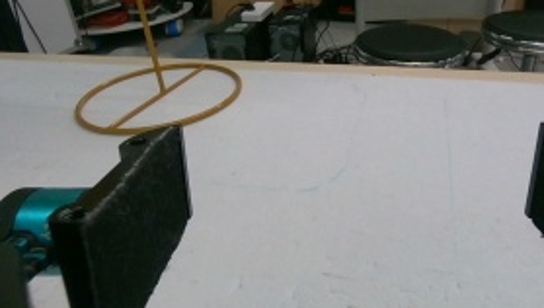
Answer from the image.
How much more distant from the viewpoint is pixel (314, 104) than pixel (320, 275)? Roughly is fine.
6 inches
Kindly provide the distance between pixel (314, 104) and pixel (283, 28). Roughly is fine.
56 inches
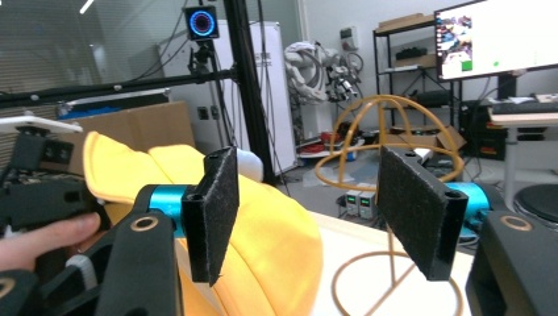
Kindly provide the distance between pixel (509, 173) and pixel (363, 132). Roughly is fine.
71 inches
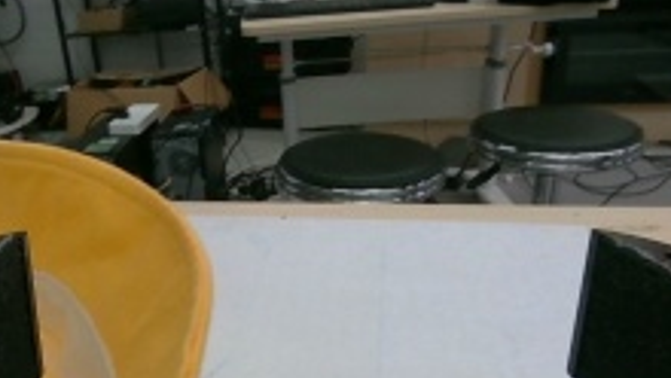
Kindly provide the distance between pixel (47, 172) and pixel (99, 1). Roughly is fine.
133 inches
